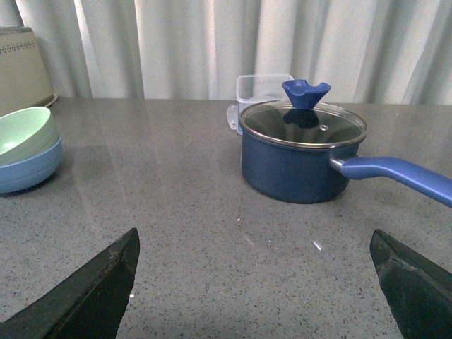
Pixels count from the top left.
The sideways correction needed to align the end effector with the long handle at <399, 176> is 154mm to the right.
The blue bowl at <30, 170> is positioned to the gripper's left.
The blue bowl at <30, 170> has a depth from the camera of 369mm.
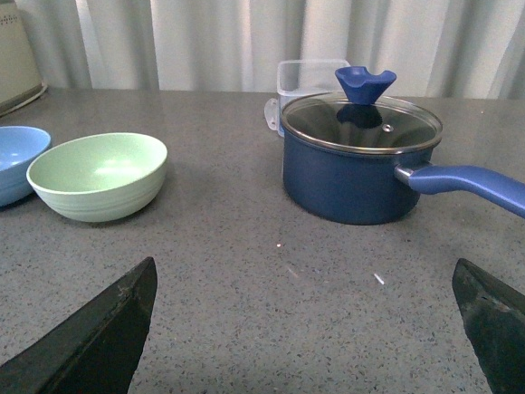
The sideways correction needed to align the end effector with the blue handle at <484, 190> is 150mm to the right.
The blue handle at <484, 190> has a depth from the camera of 262mm.
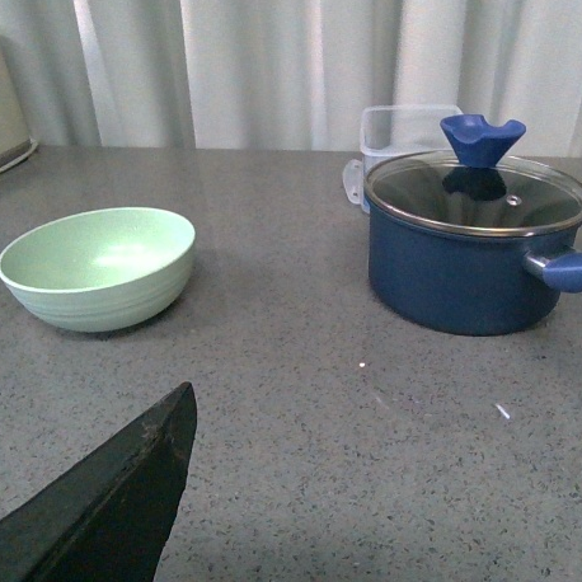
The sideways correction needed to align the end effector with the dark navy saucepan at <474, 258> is 72mm to the right.
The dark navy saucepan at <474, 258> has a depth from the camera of 336mm.
